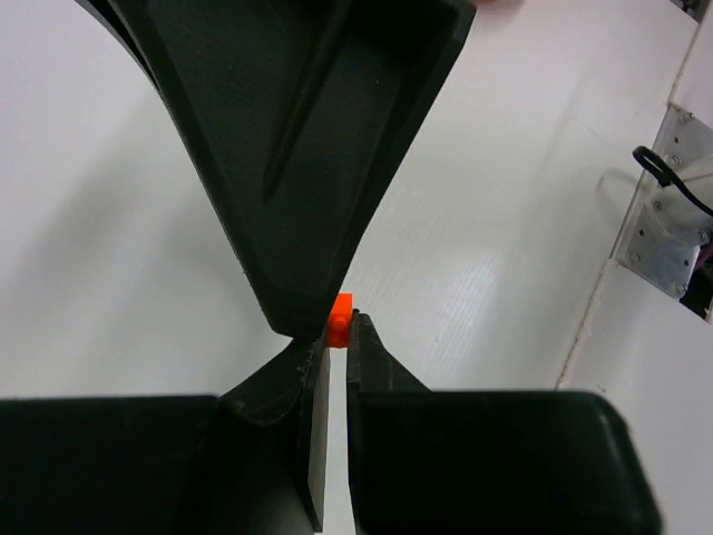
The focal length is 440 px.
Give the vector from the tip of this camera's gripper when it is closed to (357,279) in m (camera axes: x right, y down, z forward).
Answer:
(0.004, -0.009, 0.221)

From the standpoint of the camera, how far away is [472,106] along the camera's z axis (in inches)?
16.60

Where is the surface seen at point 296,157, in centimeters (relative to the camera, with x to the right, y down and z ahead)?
(-1.4, -2.4, 9.5)

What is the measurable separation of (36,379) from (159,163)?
0.593 feet

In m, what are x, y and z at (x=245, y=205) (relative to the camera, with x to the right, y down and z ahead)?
(-0.025, -0.014, 0.094)

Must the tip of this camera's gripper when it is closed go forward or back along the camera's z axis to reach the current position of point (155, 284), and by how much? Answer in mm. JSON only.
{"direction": "forward", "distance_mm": 183}

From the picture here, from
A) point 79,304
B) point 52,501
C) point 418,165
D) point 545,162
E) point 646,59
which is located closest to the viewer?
point 52,501

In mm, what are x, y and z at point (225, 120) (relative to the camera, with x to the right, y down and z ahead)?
(-27, -30, 88)

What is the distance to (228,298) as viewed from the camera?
1.126 ft

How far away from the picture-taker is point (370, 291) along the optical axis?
37.1 centimetres

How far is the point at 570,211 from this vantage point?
0.431m

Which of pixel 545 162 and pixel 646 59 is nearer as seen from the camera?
pixel 545 162

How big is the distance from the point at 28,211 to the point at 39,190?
0.018 metres

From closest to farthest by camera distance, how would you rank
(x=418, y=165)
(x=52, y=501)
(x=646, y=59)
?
(x=52, y=501), (x=418, y=165), (x=646, y=59)

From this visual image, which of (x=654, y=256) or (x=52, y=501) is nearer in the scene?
(x=52, y=501)

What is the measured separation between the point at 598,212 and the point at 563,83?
0.141 m

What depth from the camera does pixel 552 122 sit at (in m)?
0.442

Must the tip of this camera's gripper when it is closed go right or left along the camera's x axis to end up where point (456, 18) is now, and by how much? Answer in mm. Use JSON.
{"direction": "right", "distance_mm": 26}

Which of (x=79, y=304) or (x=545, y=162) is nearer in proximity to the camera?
(x=79, y=304)

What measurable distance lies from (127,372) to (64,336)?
5.2 cm

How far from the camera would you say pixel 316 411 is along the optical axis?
0.307ft

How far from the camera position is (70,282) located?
0.318 metres

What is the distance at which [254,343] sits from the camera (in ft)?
1.124

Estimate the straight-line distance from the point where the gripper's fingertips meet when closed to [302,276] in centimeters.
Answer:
5.1

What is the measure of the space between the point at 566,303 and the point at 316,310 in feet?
1.220

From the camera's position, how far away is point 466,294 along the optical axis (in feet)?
1.283

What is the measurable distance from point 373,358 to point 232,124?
0.059 metres
